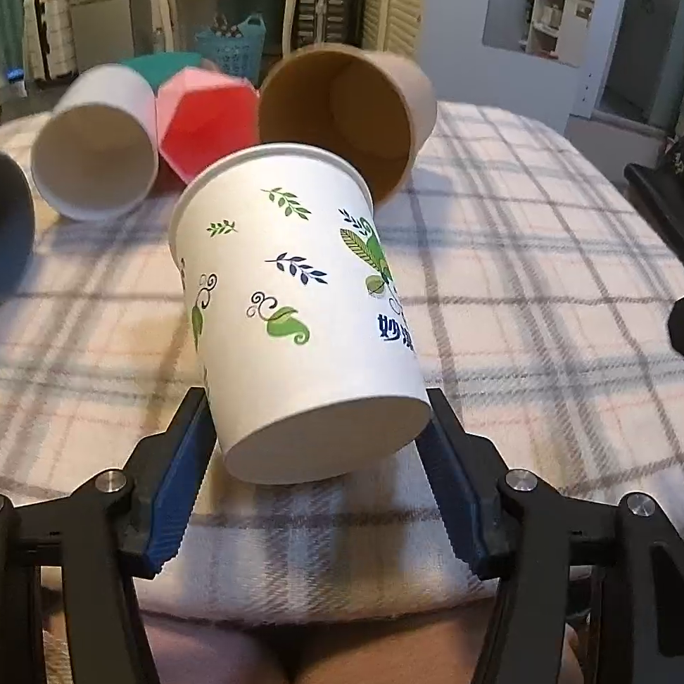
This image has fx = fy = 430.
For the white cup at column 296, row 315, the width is 0.05 m.
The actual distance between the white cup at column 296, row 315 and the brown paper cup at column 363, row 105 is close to 0.21 m.
